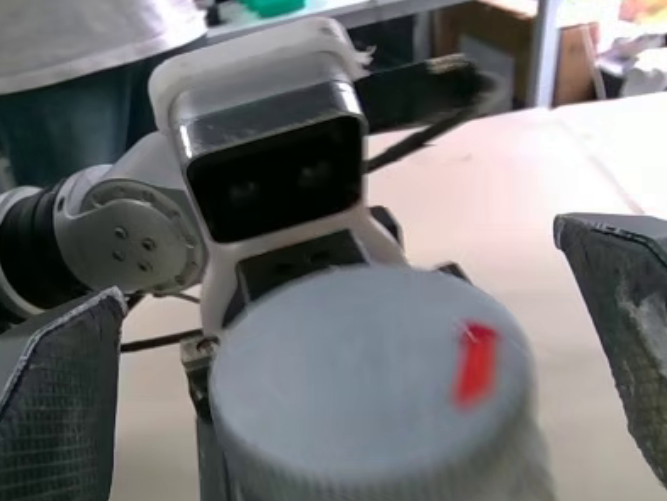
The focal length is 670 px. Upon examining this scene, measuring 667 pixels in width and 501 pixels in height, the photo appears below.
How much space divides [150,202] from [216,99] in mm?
114

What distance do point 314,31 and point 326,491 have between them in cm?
12.2

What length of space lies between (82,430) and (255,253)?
9.0 cm

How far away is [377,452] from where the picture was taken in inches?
3.13

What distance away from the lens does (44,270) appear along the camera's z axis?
286mm

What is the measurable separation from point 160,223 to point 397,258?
12.4 cm

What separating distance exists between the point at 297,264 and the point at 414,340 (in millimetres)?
69

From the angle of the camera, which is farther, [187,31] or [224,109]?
[187,31]

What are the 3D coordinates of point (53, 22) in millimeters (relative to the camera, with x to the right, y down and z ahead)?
(-400, -326, 924)

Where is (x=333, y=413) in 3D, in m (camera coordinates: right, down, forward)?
(0.000, 0.021, 0.088)

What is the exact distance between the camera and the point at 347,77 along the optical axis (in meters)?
0.160

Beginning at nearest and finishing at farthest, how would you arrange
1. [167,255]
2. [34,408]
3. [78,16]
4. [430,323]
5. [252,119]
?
1. [34,408]
2. [430,323]
3. [252,119]
4. [167,255]
5. [78,16]

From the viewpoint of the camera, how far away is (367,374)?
0.093 metres

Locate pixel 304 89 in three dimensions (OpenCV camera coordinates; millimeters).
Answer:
(-7, -36, 151)

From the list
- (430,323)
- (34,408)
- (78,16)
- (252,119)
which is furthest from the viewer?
(78,16)

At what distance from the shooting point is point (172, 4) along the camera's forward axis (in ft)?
3.257

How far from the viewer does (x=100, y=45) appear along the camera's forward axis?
94.5cm

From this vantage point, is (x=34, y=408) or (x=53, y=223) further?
(x=53, y=223)

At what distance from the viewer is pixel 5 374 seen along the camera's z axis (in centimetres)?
7.0

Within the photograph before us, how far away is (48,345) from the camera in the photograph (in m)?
0.078

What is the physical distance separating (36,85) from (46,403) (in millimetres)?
986

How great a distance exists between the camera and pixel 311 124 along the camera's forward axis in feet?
0.468

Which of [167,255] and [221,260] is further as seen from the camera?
[167,255]
